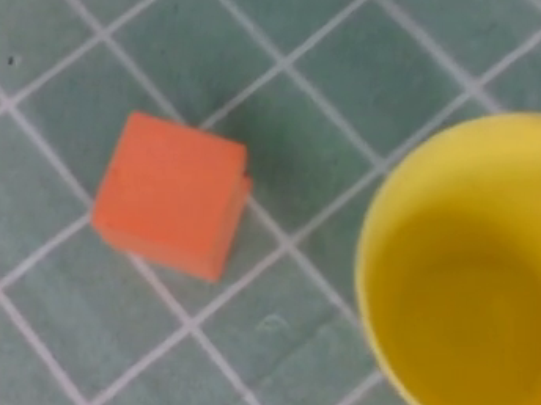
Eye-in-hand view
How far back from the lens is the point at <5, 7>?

~331 millimeters.

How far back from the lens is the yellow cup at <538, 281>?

~294 millimeters.

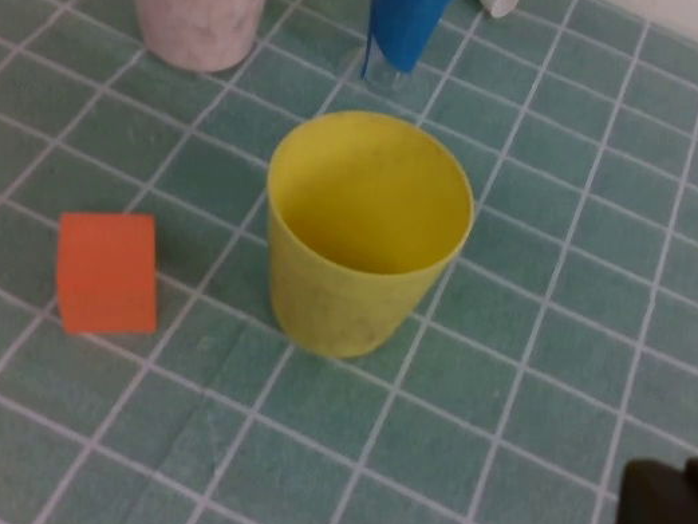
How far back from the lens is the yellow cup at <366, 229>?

~367 millimeters.

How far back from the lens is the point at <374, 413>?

~345 millimeters.

